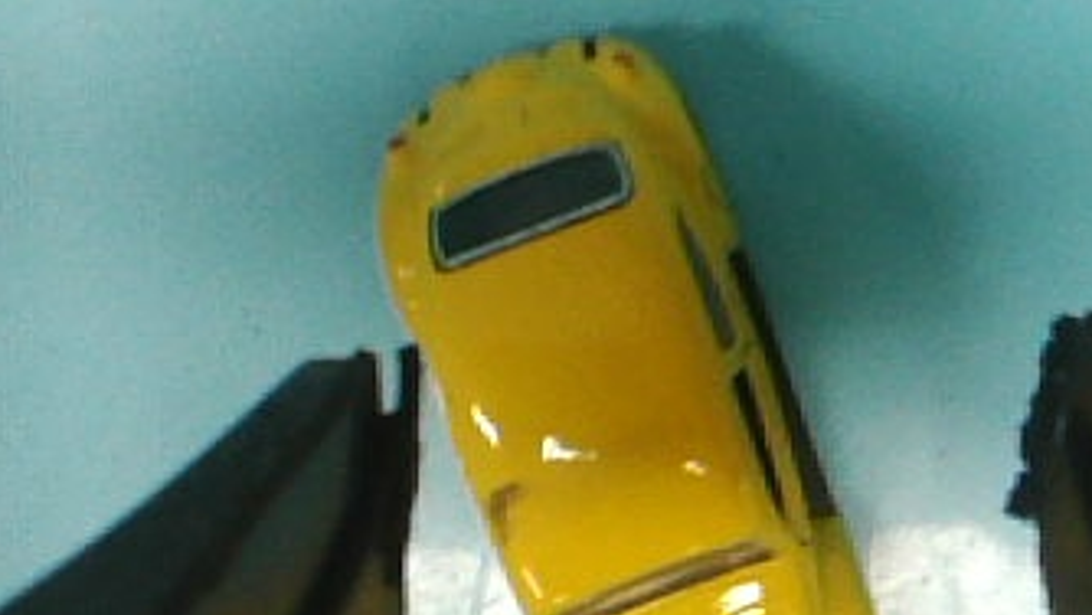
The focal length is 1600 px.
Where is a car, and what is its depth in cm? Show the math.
Location: (570, 276)
Opposite edges: (473, 490), (789, 383)
Size in the image = √((789 − 473)² + (490 − 383)²) = 334 px
True size ≈ 4.2 cm
Distance from the camera = focal length × true size ÷ size in the image = 1600 × 4.2 ÷ 334 = 20.1 cm
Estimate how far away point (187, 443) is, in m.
0.24
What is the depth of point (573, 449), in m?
0.19
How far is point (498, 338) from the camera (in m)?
0.20
